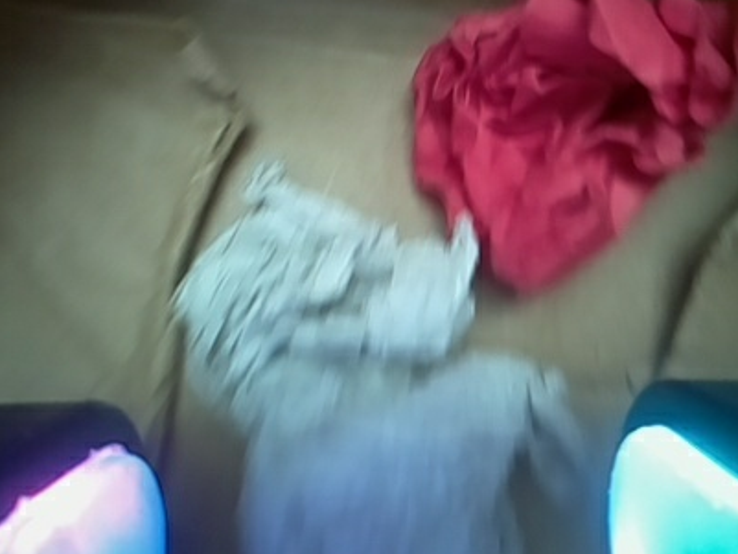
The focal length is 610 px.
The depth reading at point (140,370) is 4.8 inches.
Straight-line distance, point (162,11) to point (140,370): 3.0 inches.
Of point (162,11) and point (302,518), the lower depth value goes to point (302,518).
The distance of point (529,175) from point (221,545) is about 3.7 inches.
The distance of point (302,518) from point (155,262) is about 2.5 inches.
